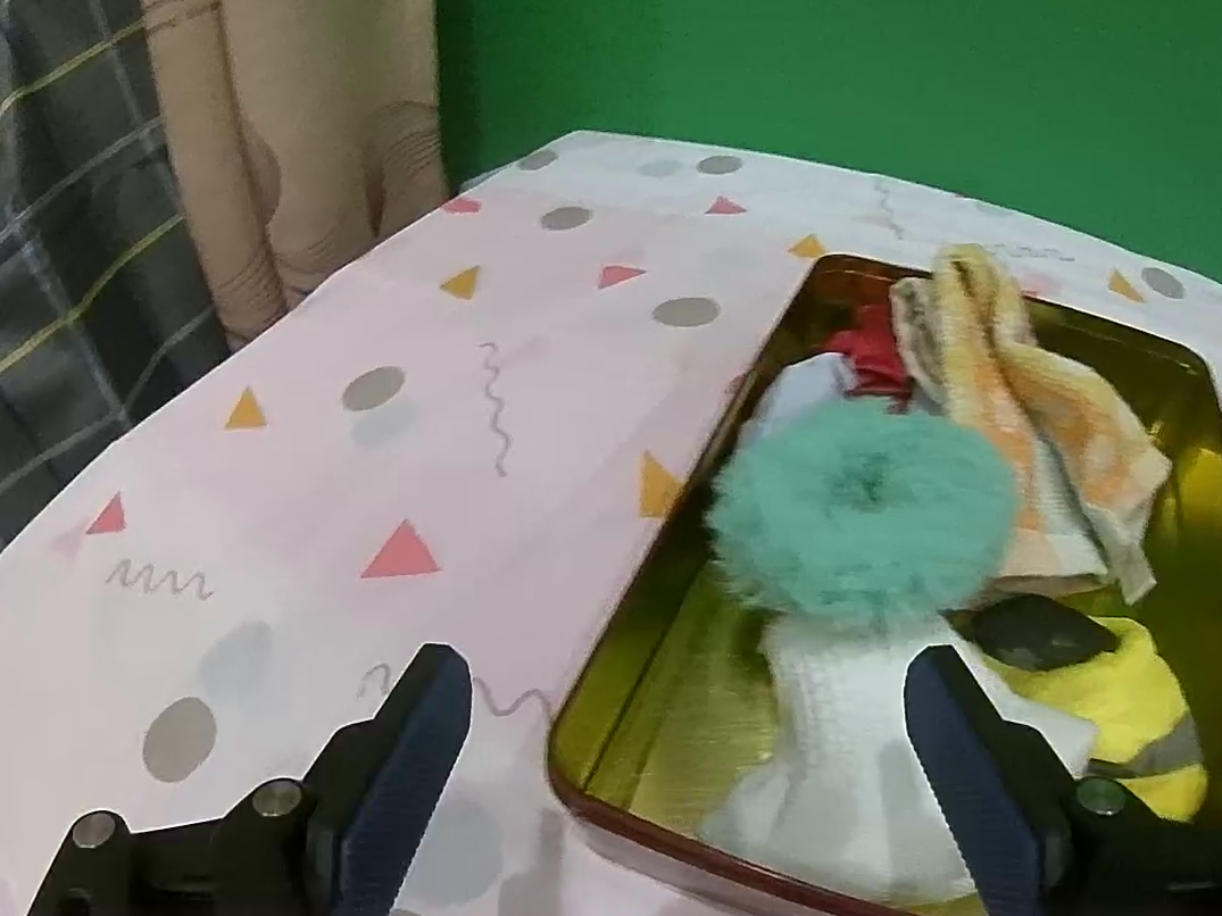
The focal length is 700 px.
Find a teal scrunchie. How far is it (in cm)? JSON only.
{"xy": [871, 515], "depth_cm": 16.6}
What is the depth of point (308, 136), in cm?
38.4
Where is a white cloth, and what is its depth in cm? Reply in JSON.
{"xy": [846, 813], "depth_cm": 14.1}
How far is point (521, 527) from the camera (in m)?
0.244
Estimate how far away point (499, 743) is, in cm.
18.8
